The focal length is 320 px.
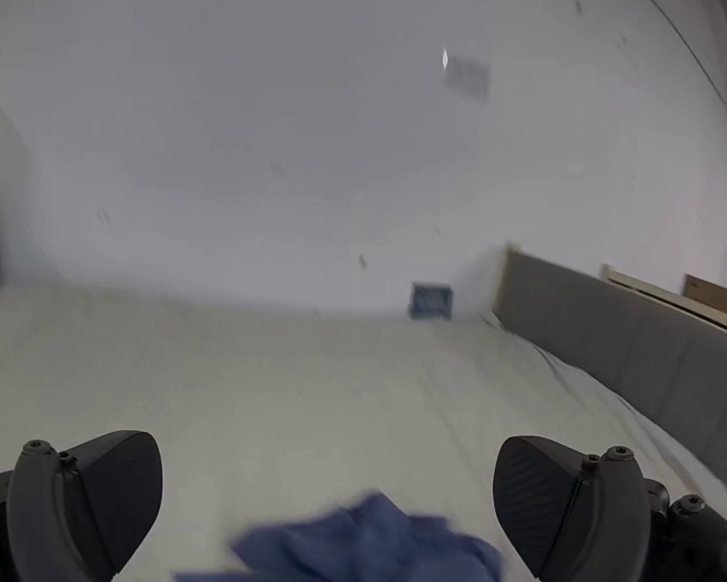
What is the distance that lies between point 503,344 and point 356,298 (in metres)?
0.574

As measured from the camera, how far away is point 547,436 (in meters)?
0.584

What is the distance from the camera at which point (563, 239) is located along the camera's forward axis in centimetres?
139.9

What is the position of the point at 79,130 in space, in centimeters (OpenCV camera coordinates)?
(-101.4, -58.4, 74.7)

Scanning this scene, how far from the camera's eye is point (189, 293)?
1.032 metres

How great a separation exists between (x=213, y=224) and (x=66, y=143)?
0.699 meters

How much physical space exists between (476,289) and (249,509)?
1206 mm

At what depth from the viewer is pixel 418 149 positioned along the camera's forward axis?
110.5 centimetres

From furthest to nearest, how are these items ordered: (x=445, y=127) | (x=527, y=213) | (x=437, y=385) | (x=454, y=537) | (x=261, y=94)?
(x=527, y=213) → (x=445, y=127) → (x=261, y=94) → (x=437, y=385) → (x=454, y=537)

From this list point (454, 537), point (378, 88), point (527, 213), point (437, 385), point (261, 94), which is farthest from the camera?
point (527, 213)

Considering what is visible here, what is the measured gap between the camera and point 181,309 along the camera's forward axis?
930mm

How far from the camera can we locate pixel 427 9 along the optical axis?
0.939 metres

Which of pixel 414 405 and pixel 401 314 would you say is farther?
pixel 401 314

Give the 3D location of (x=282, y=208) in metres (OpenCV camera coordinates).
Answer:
(-0.274, -0.283, 1.042)

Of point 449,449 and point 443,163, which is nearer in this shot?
point 449,449

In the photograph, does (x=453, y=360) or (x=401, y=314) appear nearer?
(x=453, y=360)

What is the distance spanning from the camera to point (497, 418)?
0.652 meters

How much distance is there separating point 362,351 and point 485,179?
2.811ft

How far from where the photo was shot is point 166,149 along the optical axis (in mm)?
876

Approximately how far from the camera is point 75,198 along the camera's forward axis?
815 mm

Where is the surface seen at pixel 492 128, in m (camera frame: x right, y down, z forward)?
(0.543, -0.659, 1.152)

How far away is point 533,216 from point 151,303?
1583 mm

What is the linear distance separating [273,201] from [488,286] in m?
0.929
